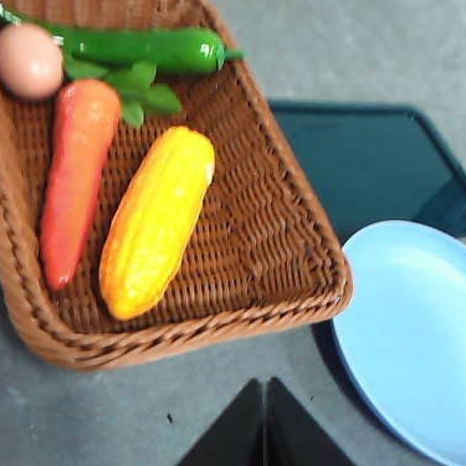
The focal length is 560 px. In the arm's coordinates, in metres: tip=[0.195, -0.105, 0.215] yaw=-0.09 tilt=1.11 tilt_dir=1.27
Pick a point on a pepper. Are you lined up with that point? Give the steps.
Pepper: pixel (138, 46)
Going straight down, the gripper lands: below the image
Offset right in the image ≈ -0.047 m
Offset up in the image ≈ 0.315 m
Image right, in the arm's axes = (cos(yaw), sin(yaw)) = (cos(-0.09), sin(-0.09)) = (0.996, -0.090)
Image up, in the arm's axes = (-sin(yaw), cos(yaw)) = (0.090, 0.996)
Move = offset right × image right + offset up × image up = -0.047 × (0.996, -0.090) + 0.315 × (0.090, 0.996) = (-0.018, 0.318) m
Goal = tip + move = (0.195, -0.105) + (-0.018, 0.318) = (0.177, 0.213) m
Length of the move = √((-0.018)² + 0.318²) = 0.319 m
Lined up (within 0.02 m)? 0.319 ≥ 0.02, so no
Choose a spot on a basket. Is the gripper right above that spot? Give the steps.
Basket: pixel (281, 276)
Going straight down, the gripper lands: below the image
Offset right in the image ≈ 0.077 m
Offset up in the image ≈ 0.174 m
Image right, in the arm's axes = (cos(yaw), sin(yaw)) = (cos(-0.09), sin(-0.09)) = (0.996, -0.090)
Image up, in the arm's axes = (-sin(yaw), cos(yaw)) = (0.090, 0.996)
Move = offset right × image right + offset up × image up = 0.077 × (0.996, -0.090) + 0.174 × (0.090, 0.996) = (0.092, 0.166) m
Goal = tip + move = (0.195, -0.105) + (0.092, 0.166) = (0.287, 0.061) m
Length of the move = √(0.092² + 0.166²) = 0.190 m
Lined up (within 0.02 m)? 0.190 ≥ 0.02, so no
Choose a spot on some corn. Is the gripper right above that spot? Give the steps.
Corn: pixel (154, 220)
Going straight down, the gripper lands: below the image
Offset right in the image ≈ -0.014 m
Offset up in the image ≈ 0.165 m
Image right, in the arm's axes = (cos(yaw), sin(yaw)) = (cos(-0.09), sin(-0.09)) = (0.996, -0.090)
Image up, in the arm's axes = (-sin(yaw), cos(yaw)) = (0.090, 0.996)
Move = offset right × image right + offset up × image up = -0.014 × (0.996, -0.090) + 0.165 × (0.090, 0.996) = (0.001, 0.166) m
Goal = tip + move = (0.195, -0.105) + (0.001, 0.166) = (0.196, 0.061) m
Length of the move = √(0.001² + 0.166²) = 0.166 m
Lined up (within 0.02 m)? 0.166 ≥ 0.02, so no
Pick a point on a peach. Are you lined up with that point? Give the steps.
Peach: pixel (26, 60)
Going straight down, the gripper lands: below the image
Offset right in the image ≈ -0.108 m
Offset up in the image ≈ 0.263 m
Image right, in the arm's axes = (cos(yaw), sin(yaw)) = (cos(-0.09), sin(-0.09)) = (0.996, -0.090)
Image up, in the arm's axes = (-sin(yaw), cos(yaw)) = (0.090, 0.996)
Move = offset right × image right + offset up × image up = -0.108 × (0.996, -0.090) + 0.263 × (0.090, 0.996) = (-0.084, 0.272) m
Goal = tip + move = (0.195, -0.105) + (-0.084, 0.272) = (0.111, 0.167) m
Length of the move = √((-0.084)² + 0.272²) = 0.285 m
Lined up (within 0.02 m)? 0.285 ≥ 0.02, so no
